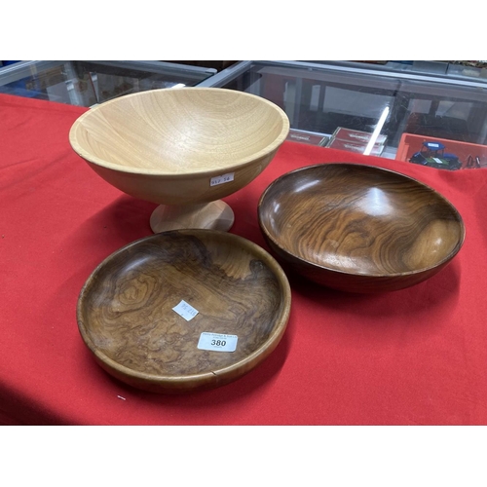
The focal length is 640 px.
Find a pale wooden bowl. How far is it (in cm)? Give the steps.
Location: (182, 148)
Endpoints: (73, 148), (278, 148)
Size in the image = 278 - 73 = 205 px
Physical size ≈ 27.8 cm
Depth = focal length × physical size / size in the image = 640 × 27.8 / 205 = 86.8 cm
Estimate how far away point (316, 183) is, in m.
0.895
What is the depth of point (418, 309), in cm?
75.9
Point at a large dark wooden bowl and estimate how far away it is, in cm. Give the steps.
Location: (165, 333)
Endpoints: (79, 327), (289, 290)
Size in the image = √((289 - 79)² + (327 - 290)²) = 213 px
Physical size ≈ 24.5 cm
Depth = focal length × physical size / size in the image = 640 × 24.5 / 213 = 73.6 cm
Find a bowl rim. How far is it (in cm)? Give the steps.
Location: (181, 174)
Endpoints: (70, 141), (288, 131)
Size in the image = √((288 - 70)² + (141 - 131)²) = 218 px
Physical size ≈ 25.7 cm
Depth = focal length × physical size / size in the image = 640 × 25.7 / 218 = 75.4 cm
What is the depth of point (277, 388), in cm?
68.1
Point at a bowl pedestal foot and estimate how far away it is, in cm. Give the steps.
Location: (193, 216)
Endpoints: (150, 219), (233, 214)
Size in the image = √((233 - 150)² + (219 - 214)²) = 83 px
Physical size ≈ 11.2 cm
Depth = focal length × physical size / size in the image = 640 × 11.2 / 83 = 86.4 cm
